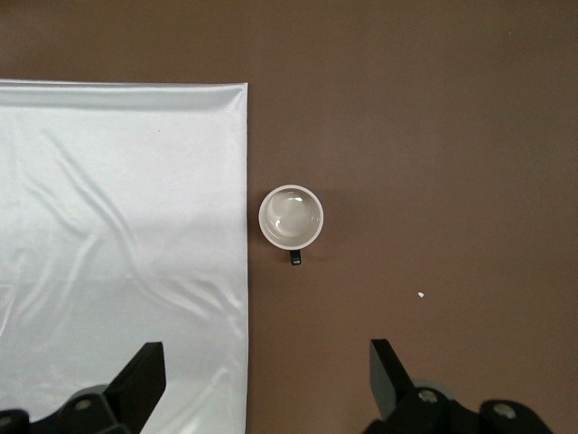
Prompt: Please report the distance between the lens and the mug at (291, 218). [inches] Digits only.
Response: 23.5

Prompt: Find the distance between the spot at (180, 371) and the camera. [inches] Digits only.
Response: 24.5

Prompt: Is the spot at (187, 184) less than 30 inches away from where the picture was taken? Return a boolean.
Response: True

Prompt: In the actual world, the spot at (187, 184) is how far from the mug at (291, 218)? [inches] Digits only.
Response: 7.3

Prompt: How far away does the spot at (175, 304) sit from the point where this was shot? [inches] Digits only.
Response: 24.0

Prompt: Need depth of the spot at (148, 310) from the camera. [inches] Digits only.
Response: 24.1

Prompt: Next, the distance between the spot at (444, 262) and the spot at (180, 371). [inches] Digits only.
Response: 19.9

